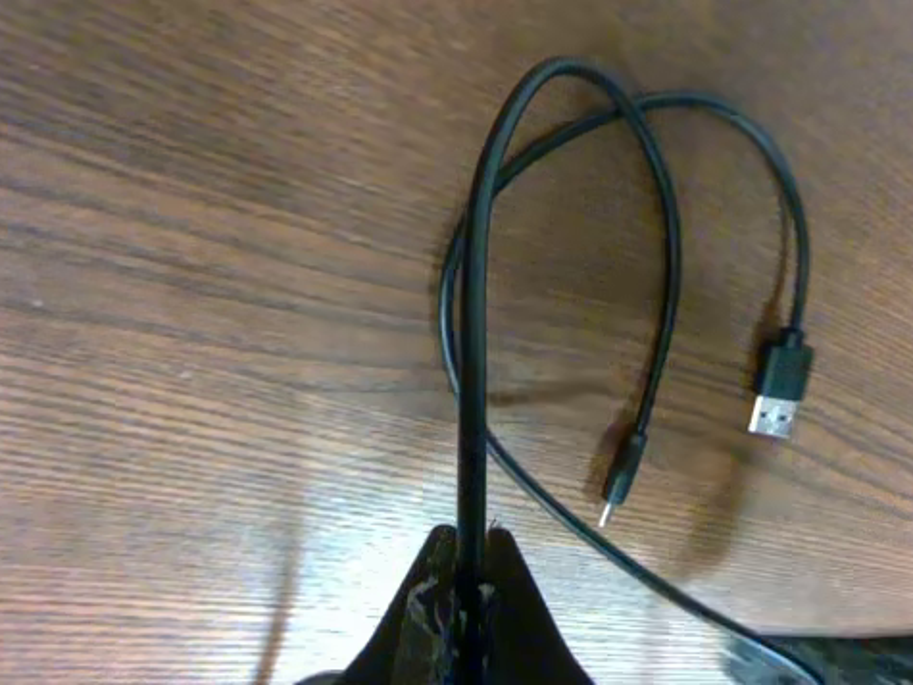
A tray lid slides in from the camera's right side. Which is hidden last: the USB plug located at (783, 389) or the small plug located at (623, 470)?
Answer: the small plug
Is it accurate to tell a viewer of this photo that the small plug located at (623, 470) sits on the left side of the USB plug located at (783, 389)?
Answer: yes
